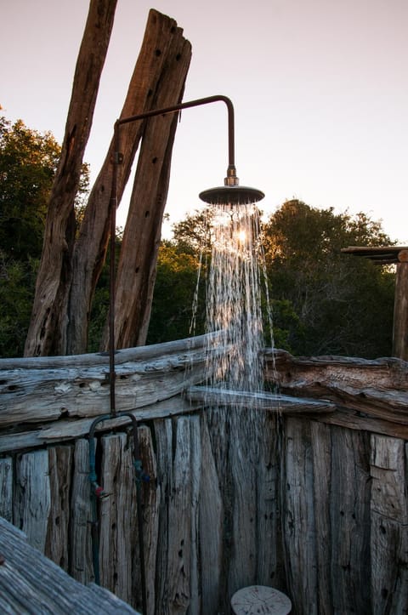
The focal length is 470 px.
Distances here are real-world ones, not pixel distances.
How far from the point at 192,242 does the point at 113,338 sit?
51.7ft

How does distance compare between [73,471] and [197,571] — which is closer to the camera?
[73,471]

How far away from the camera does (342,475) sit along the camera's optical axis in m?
2.64

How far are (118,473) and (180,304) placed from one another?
578cm

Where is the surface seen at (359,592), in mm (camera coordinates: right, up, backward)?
(854, -1567, -2582)

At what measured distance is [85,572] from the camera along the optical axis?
2273 millimetres

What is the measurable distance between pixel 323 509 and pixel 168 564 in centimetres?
94

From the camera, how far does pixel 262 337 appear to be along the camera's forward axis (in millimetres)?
3186

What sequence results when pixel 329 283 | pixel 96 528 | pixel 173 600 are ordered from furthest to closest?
pixel 329 283 → pixel 173 600 → pixel 96 528

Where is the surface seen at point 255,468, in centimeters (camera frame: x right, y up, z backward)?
(33, -104, -302)

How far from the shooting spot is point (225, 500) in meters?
2.97

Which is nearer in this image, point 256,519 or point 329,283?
point 256,519

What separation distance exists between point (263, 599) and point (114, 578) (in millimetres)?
986

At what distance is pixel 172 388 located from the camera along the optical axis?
2727 millimetres

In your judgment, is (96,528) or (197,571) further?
(197,571)

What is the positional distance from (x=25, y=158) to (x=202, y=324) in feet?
13.7

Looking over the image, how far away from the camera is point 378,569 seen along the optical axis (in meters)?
2.44

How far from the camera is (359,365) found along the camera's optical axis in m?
2.54

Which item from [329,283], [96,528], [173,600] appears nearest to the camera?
[96,528]

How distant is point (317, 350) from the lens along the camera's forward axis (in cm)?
1346

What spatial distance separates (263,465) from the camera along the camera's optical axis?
3.00 metres

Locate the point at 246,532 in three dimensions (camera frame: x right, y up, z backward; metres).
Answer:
(0.27, -1.43, -2.97)

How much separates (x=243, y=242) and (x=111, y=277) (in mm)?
747
